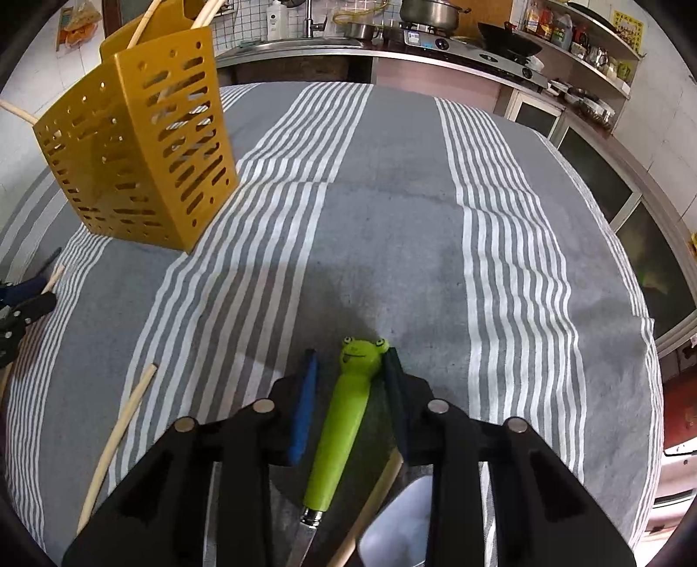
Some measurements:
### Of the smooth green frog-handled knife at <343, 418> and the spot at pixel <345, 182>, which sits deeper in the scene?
spot at pixel <345, 182>

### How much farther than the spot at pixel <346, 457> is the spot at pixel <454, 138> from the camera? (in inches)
5.7

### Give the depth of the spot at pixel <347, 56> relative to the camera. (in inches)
27.4

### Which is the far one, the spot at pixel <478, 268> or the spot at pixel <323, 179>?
spot at pixel <323, 179>

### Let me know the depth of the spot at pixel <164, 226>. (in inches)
5.1

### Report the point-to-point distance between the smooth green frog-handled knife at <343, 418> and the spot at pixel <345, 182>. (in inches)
6.0

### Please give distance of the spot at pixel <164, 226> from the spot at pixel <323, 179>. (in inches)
4.5

